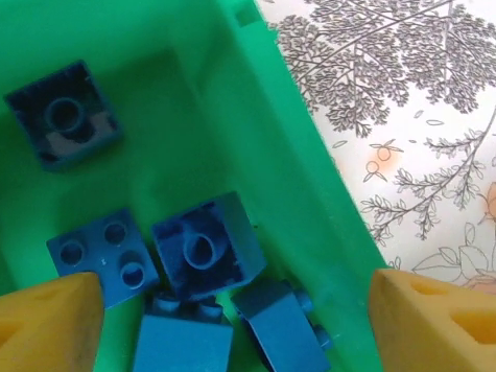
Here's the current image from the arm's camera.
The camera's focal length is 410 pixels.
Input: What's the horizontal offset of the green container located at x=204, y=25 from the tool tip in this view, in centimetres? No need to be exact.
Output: 1 cm left to line up with the green container located at x=204, y=25.
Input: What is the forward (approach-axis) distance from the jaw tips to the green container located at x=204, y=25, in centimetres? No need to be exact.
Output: 6 cm from the fingertips.
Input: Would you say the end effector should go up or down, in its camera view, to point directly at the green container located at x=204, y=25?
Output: In the picture, up.
